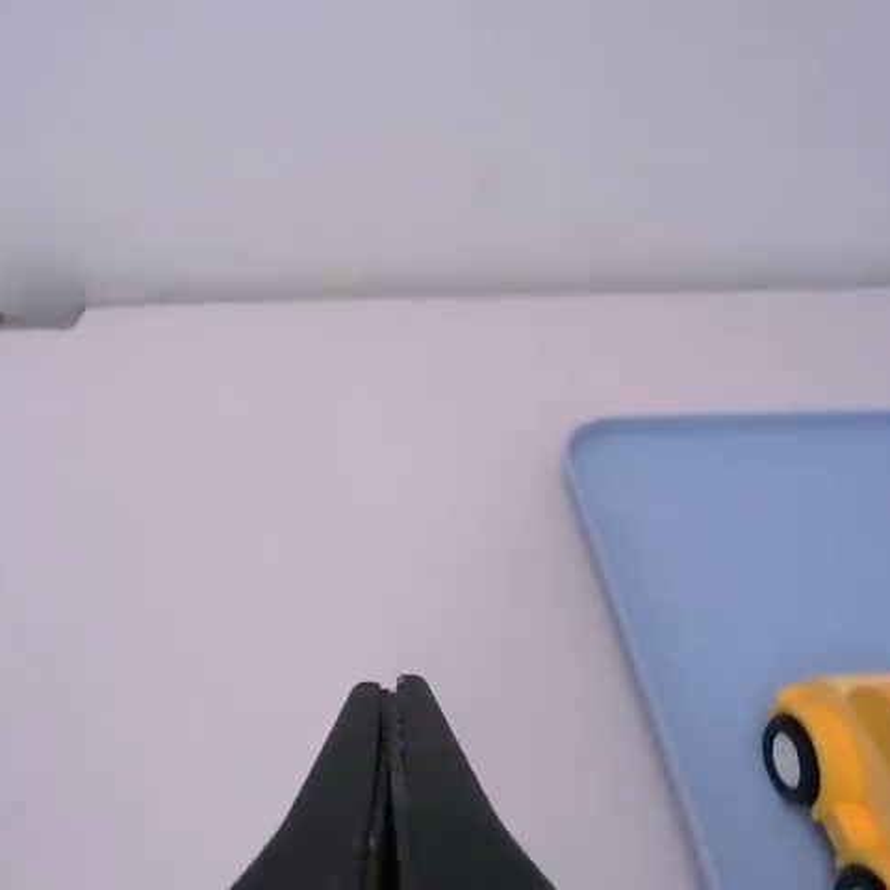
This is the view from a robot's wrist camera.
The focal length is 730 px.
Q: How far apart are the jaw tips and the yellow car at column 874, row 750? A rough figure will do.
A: about 20 cm
